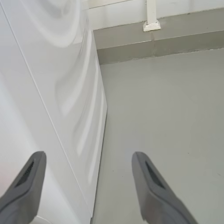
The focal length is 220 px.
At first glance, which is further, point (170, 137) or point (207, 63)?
point (207, 63)

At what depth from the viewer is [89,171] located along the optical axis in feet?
1.503

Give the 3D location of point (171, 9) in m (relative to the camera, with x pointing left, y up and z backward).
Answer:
(-0.279, 0.484, -1.090)

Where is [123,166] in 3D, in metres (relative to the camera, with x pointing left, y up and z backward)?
(-0.030, -0.143, -0.567)

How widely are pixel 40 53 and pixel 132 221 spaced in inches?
14.93

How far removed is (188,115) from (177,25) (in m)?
0.524

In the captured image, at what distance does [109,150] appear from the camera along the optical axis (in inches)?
24.23

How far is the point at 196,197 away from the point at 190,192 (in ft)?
0.048

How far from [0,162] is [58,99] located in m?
0.118

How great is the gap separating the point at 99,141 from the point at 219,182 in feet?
0.945

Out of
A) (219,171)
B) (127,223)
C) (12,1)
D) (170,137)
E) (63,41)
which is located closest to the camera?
(12,1)

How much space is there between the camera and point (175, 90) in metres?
0.794

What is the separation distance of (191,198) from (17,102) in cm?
42.4

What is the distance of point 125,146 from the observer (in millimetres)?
622

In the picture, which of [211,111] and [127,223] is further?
[211,111]

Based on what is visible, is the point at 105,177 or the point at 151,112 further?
the point at 151,112

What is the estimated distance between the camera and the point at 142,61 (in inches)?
38.89

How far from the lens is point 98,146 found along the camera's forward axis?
564 mm

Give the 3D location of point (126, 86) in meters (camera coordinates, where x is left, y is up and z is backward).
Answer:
(-0.055, 0.094, -0.855)

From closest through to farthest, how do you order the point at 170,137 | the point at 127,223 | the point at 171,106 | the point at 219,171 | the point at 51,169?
the point at 51,169 → the point at 127,223 → the point at 219,171 → the point at 170,137 → the point at 171,106

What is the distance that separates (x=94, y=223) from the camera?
17.97 inches

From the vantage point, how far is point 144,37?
0.969 m

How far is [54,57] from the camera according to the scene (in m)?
0.312
